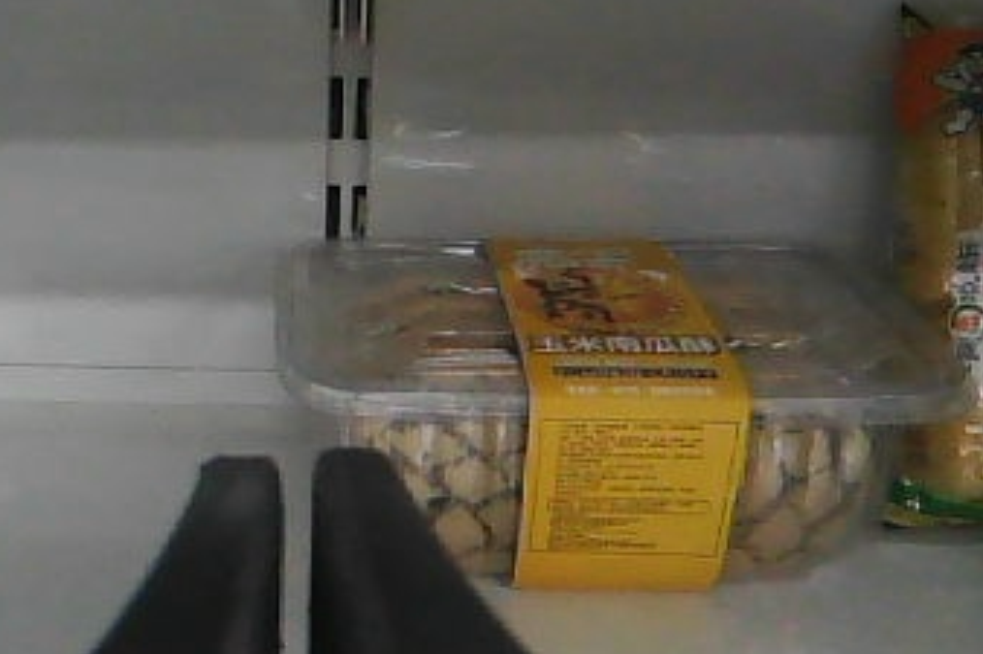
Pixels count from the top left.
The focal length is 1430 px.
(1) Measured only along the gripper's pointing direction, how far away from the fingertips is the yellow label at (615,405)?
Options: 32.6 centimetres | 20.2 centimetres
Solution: 32.6 centimetres
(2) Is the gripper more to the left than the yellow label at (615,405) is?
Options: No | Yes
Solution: Yes
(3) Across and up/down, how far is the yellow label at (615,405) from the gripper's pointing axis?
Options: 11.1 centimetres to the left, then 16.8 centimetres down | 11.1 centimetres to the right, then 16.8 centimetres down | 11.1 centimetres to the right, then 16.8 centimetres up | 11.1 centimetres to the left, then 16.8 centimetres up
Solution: 11.1 centimetres to the right, then 16.8 centimetres down
